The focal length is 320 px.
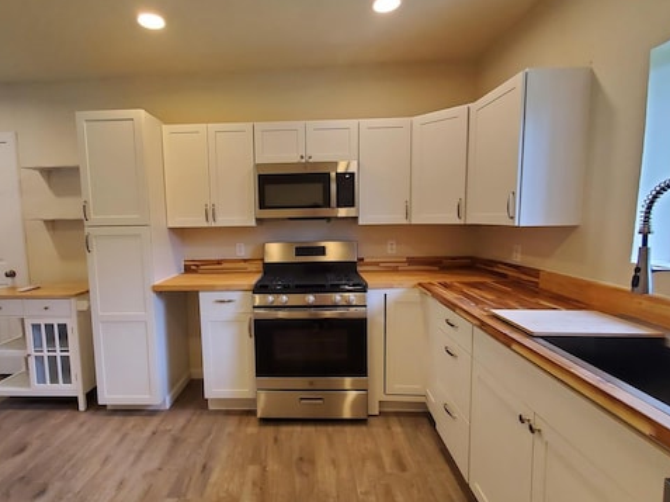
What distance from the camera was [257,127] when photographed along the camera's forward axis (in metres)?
2.35

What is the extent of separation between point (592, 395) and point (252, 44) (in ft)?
8.37

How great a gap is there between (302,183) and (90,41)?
5.68 ft

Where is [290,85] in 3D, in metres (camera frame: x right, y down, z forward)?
(-0.40, -1.40, 2.58)

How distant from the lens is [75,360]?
7.25 ft

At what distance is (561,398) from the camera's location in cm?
105

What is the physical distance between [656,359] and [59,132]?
4.06 metres

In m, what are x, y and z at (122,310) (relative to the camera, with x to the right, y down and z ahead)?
(-1.56, 0.43, 2.15)

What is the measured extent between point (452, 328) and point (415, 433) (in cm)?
86

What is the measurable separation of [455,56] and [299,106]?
4.26ft

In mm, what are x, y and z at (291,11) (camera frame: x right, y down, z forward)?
(-276, -1429, 1828)

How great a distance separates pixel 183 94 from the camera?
2537 millimetres

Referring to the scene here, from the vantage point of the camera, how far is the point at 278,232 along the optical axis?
2.72 meters

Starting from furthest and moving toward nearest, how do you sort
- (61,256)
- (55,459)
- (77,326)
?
(61,256) → (77,326) → (55,459)

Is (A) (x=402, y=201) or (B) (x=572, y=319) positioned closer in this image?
(B) (x=572, y=319)

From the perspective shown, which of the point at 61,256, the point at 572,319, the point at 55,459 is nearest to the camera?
the point at 572,319

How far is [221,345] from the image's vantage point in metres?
2.24

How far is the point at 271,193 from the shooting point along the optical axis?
7.80 ft

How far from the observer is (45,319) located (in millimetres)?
2192

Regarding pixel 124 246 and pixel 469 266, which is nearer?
pixel 124 246

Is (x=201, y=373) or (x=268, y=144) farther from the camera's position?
(x=201, y=373)

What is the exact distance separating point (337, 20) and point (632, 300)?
212 cm

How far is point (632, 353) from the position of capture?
1.32 meters
